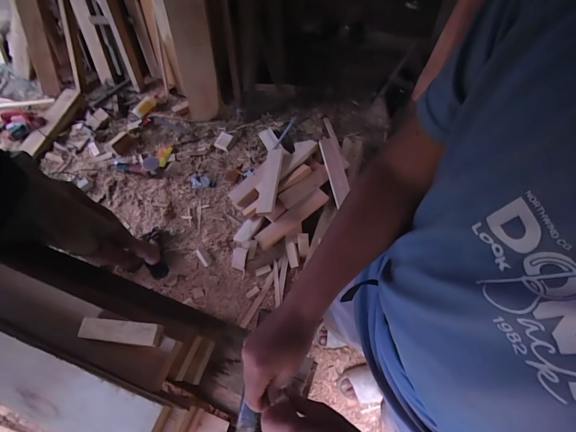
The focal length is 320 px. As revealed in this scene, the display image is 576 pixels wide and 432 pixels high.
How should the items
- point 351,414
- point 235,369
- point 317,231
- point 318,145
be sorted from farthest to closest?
1. point 318,145
2. point 317,231
3. point 351,414
4. point 235,369

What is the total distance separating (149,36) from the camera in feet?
6.780

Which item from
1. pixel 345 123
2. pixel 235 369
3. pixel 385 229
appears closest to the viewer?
pixel 385 229

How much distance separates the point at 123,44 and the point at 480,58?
237.9 centimetres

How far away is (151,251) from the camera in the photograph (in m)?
1.389

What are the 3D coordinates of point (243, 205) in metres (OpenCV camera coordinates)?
(-0.223, -0.051, 1.610)

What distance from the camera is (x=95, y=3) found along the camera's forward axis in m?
1.916

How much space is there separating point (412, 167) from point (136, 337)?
491 mm

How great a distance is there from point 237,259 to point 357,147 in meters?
0.851

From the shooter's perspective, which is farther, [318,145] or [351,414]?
[318,145]

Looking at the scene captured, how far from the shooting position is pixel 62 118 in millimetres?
1942

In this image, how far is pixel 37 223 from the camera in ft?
2.969

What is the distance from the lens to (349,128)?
71.56 inches

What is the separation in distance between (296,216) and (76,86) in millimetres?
1814

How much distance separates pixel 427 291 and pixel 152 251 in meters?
1.310

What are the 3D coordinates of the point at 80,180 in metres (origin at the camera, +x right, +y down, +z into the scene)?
(-1.148, -0.198, 1.774)

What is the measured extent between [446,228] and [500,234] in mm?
55

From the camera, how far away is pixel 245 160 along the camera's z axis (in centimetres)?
177.5

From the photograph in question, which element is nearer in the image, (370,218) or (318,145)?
(370,218)

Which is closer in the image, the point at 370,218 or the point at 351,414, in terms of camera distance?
the point at 370,218

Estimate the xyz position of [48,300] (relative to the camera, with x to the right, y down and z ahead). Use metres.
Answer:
(-0.446, 0.158, 0.599)

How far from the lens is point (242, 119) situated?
1.904m

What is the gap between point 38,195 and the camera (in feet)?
3.114
